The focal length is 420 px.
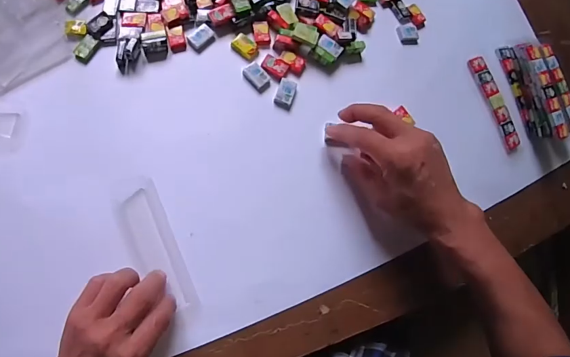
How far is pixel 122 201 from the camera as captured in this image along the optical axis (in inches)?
14.71

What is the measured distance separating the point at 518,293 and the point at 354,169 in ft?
0.647

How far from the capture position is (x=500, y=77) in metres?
0.492

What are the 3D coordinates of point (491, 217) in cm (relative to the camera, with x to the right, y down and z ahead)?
(25.7, 3.8, 46.9)

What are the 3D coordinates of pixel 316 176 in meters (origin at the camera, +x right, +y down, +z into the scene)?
(0.032, -0.003, 0.422)

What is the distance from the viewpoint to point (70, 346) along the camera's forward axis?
11.71 inches

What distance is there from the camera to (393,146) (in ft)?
1.186

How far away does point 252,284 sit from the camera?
393 mm

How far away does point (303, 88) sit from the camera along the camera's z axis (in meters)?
0.430

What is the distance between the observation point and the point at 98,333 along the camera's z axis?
288mm

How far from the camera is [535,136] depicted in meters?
0.494

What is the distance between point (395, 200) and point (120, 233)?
0.850ft

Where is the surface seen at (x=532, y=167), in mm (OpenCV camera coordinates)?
(336, -27, 492)

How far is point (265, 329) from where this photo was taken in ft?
1.285

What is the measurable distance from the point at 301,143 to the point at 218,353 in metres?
0.223

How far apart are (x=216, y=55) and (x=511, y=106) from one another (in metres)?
0.377
